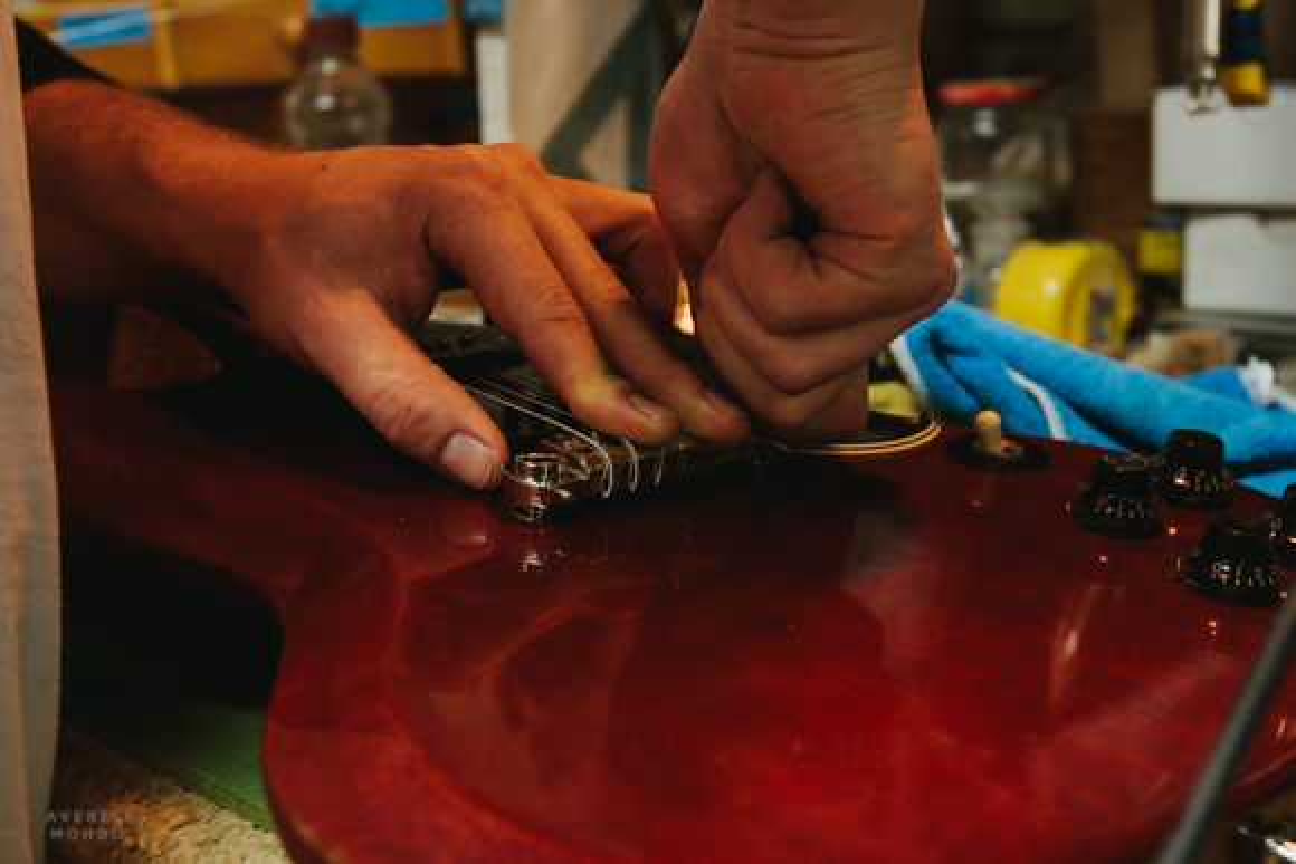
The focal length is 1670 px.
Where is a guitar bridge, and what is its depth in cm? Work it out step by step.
Location: (613, 467)
Edge pixels: (503, 485), (783, 445)
Size in pixels = √((783 - 503)² + (485 - 445)²) = 283 px
Actual size ≈ 8.5 cm
Distance = focal length · actual size / size in pixels = 1670 · 8.5 / 283 = 50.2 cm
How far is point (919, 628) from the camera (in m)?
0.445
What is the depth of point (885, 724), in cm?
40.4
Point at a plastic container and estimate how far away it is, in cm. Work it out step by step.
Location: (336, 92)
Edge pixels: (327, 16), (342, 146)
Size in pixels = √((342 - 327)² + (146 - 16)²) = 131 px
Actual size ≈ 10.1 cm
Distance = focal length · actual size / size in pixels = 1670 · 10.1 / 131 = 128.8 cm
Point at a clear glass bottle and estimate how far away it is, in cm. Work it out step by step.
Location: (995, 170)
Edge pixels: (990, 306), (995, 79)
Size in pixels = √((995 - 990)² + (306 - 79)²) = 227 px
Actual size ≈ 14.6 cm
Distance = focal length · actual size / size in pixels = 1670 · 14.6 / 227 = 107.4 cm
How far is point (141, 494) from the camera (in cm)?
52.5
